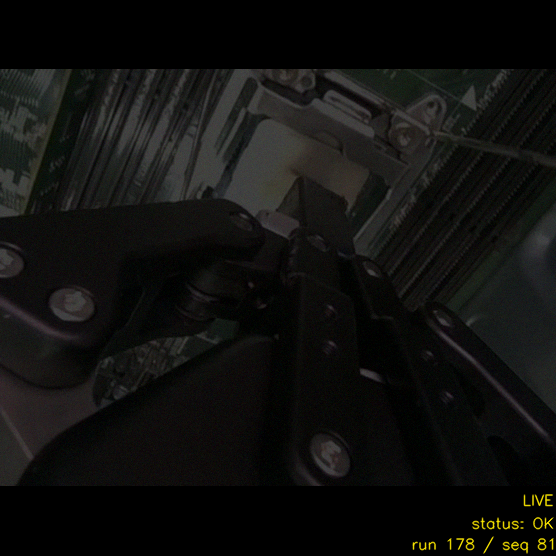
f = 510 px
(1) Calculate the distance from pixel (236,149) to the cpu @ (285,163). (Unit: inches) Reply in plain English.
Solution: Somewhere around 0.8 in.
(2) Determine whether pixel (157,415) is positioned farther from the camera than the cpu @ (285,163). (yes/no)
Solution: No
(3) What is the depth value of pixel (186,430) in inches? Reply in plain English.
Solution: About 2.7 in from the camera.
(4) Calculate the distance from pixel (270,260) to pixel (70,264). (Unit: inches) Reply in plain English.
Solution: Estimated: 2.1 in.
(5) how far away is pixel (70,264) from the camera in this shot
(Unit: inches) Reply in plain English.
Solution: Around 3.1 in.
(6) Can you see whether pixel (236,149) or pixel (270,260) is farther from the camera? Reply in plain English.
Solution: Farther: pixel (236,149)
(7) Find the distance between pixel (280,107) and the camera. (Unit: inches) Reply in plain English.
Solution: The depth is 6.4 in.
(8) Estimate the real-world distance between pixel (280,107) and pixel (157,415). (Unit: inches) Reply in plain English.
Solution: My estimate is 4.7 in.
